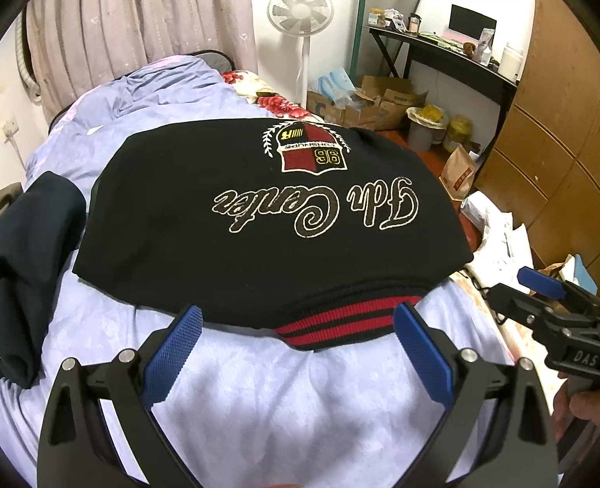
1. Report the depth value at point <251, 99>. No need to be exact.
The camera is 73cm from point <251, 99>.
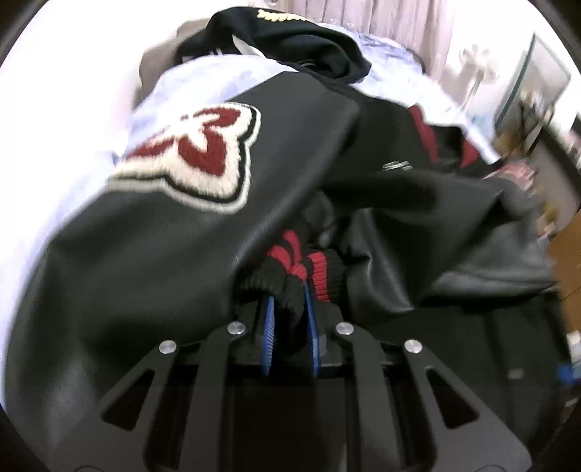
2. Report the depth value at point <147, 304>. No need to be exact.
The camera is 8cm from point <147, 304>.
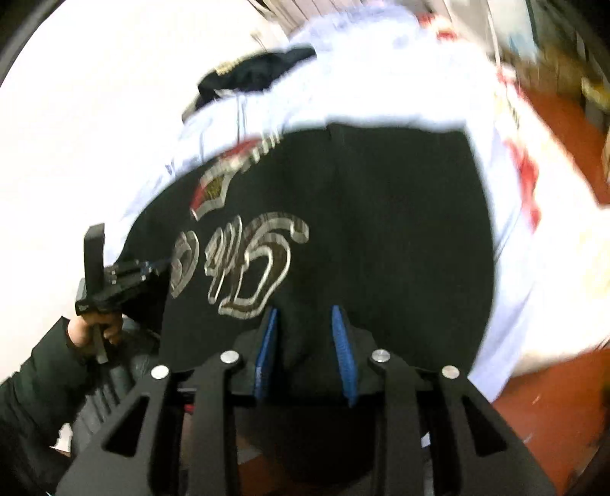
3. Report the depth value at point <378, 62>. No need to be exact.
The camera is 45cm from point <378, 62>.
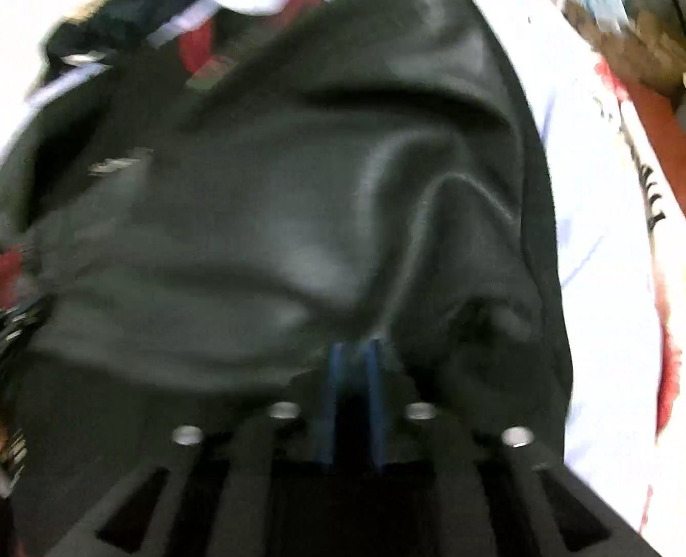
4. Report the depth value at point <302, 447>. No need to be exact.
The camera is 7cm from point <302, 447>.
